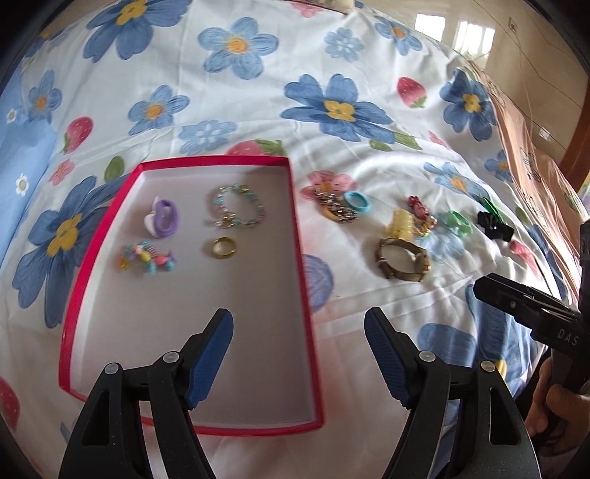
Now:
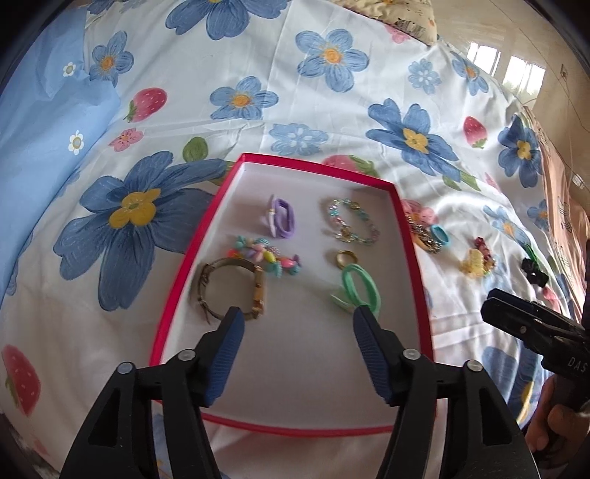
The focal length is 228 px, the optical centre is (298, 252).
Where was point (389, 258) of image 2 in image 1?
[276, 236]
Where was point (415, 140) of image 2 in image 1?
[340, 110]
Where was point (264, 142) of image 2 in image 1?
[173, 146]
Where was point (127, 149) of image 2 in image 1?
[62, 181]
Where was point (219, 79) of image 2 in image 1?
[133, 95]
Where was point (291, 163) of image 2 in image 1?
[184, 162]
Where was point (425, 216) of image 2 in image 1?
[338, 184]
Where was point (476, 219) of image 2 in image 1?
[410, 177]
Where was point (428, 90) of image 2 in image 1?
[350, 58]
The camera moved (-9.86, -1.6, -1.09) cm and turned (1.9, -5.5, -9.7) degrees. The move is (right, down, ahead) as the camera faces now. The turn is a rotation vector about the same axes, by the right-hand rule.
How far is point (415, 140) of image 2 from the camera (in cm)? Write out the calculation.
Same point in image 1: (340, 110)
Lens distortion: too large to triangulate
Estimated depth ≈ 47.2 cm
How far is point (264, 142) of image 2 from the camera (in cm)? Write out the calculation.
Same point in image 1: (173, 146)
Lens distortion: too large to triangulate
Estimated depth ≈ 37.5 cm
